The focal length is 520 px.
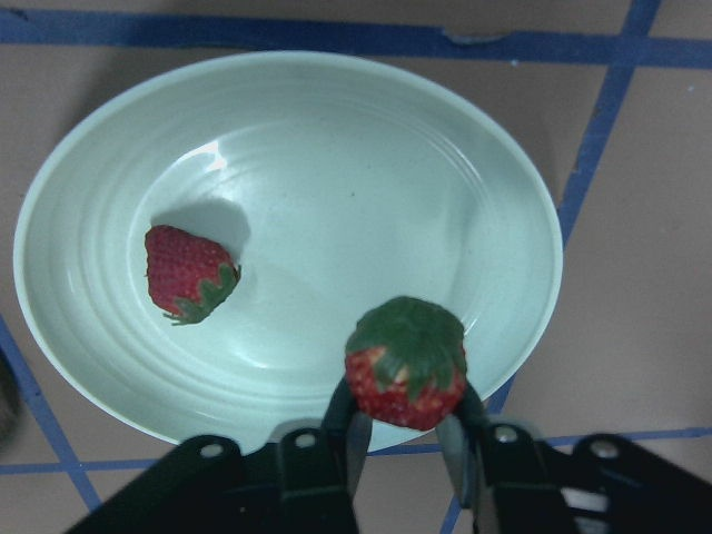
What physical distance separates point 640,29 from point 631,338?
6.23 inches

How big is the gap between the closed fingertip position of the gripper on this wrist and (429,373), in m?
0.04

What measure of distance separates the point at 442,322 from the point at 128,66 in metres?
0.12

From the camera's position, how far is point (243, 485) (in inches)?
3.75

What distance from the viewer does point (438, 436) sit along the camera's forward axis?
11.0cm

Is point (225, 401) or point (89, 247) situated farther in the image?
point (225, 401)

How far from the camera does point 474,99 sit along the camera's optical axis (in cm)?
17.4

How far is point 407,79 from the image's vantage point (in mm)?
143

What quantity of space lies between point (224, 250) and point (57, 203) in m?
0.05

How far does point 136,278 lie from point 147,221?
1.07 inches

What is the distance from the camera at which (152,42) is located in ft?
0.50

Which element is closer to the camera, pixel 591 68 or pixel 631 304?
pixel 591 68

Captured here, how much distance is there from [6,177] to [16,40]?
0.161 ft

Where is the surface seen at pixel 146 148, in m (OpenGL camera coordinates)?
(-0.067, 0.036, -0.160)

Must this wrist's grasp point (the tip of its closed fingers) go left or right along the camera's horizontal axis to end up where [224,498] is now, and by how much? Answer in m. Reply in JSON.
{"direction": "left", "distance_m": 0.036}

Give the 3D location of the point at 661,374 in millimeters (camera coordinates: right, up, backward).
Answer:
(165, -60, -289)

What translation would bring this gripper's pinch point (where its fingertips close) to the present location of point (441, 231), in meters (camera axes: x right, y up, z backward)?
(0.018, 0.052, -0.043)

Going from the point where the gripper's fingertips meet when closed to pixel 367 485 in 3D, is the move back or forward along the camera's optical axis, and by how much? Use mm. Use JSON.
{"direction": "back", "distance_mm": 73}

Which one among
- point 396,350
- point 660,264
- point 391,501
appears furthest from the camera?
point 660,264

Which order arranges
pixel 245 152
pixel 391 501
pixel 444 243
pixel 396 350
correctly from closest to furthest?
1. pixel 391 501
2. pixel 396 350
3. pixel 245 152
4. pixel 444 243

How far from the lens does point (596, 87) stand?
0.576 feet

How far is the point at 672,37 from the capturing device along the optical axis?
0.548ft

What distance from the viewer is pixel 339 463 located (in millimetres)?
108

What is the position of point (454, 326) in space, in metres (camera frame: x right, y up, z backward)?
(0.024, -0.016, -0.139)

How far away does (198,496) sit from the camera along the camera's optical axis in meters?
0.09

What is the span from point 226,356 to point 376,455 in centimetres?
14.3

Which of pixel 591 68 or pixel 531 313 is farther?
pixel 531 313
